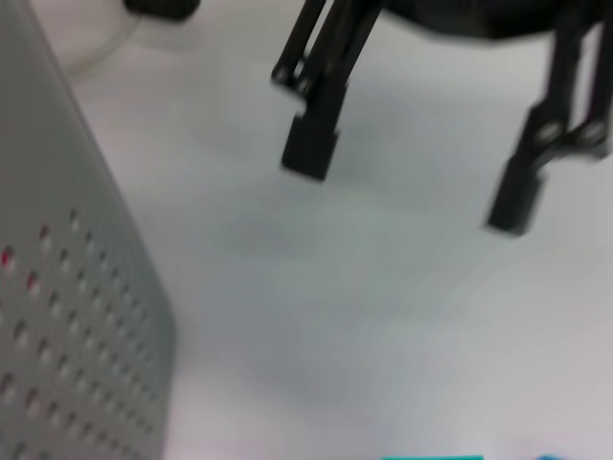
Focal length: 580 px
### Please report the distance between the lens and the point at (72, 86).
[a] 0.051 m
[b] 0.307 m
[c] 0.169 m
[d] 0.093 m
[b]

### Please report the distance between the lens and the point at (510, 291).
[a] 0.245 m
[b] 0.343 m
[a]

### Please report the distance between the lens and the point at (198, 310).
[a] 0.246 m
[b] 0.160 m
[a]

### Please report the distance between the lens and the point at (295, 197).
[a] 0.567 m
[b] 0.128 m
[c] 0.270 m
[c]

### Please report the distance between the lens and the point at (137, 196).
[a] 0.164 m
[b] 0.099 m
[c] 0.059 m
[d] 0.274 m
[d]

### Please report the distance between the lens and the point at (380, 366).
[a] 0.057 m
[b] 0.115 m
[c] 0.028 m
[d] 0.232 m
[d]

### Tell me the distance from the viewpoint to the point at (395, 77).
[a] 0.649 m
[b] 0.139 m
[c] 0.300 m
[d] 1.402 m
[c]

